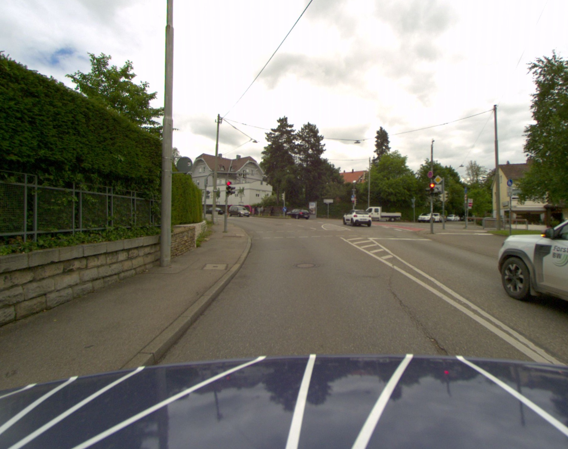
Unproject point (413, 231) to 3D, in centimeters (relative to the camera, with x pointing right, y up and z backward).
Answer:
(936, -52, -1950)

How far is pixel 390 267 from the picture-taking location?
25.5ft

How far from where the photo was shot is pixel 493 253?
1004cm

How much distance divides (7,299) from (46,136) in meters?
2.17

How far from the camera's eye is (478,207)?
4244cm

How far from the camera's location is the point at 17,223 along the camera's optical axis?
4267mm

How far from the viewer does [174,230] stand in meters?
10.9

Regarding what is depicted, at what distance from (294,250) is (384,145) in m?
61.9

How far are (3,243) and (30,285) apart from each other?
62cm

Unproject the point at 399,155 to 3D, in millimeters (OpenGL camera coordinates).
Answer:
(19958, 11817, -46508)

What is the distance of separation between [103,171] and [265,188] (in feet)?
197

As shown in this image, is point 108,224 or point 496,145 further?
point 496,145

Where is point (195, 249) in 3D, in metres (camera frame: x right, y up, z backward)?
(-3.18, -0.91, -11.16)

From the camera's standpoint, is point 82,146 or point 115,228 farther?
point 115,228

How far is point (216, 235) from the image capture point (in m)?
16.7

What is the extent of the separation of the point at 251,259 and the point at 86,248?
5477mm

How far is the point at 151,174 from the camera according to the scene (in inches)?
287

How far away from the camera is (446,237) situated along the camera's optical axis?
15314 mm

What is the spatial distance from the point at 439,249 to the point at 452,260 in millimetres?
2725

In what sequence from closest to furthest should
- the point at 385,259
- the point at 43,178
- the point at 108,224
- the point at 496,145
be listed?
the point at 43,178 < the point at 108,224 < the point at 385,259 < the point at 496,145

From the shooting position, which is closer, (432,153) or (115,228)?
(115,228)

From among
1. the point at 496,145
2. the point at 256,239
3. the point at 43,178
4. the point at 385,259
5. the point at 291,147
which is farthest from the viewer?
the point at 291,147

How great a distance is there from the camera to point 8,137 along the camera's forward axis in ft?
12.5
